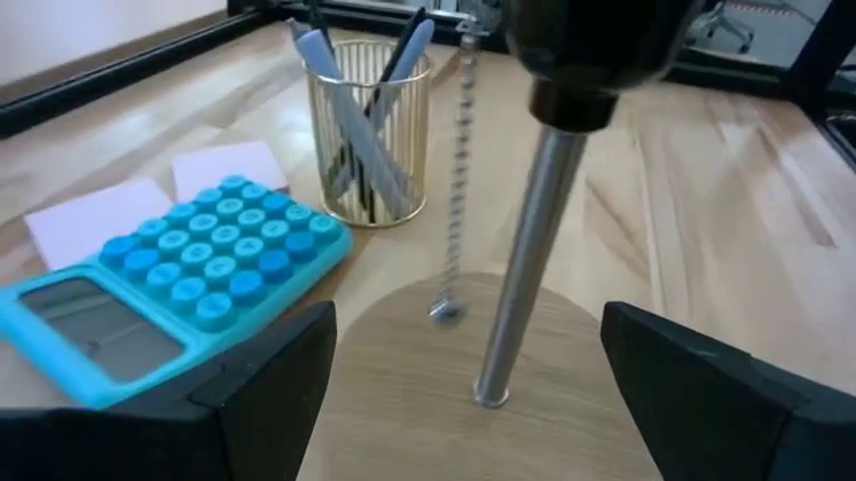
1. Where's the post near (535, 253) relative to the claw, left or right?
Right
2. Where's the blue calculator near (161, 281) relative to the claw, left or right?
Left
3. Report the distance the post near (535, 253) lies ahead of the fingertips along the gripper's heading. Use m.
0.035m
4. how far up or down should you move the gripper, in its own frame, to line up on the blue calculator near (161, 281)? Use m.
Down: 0.036m
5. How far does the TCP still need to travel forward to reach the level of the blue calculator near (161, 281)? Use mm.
99mm
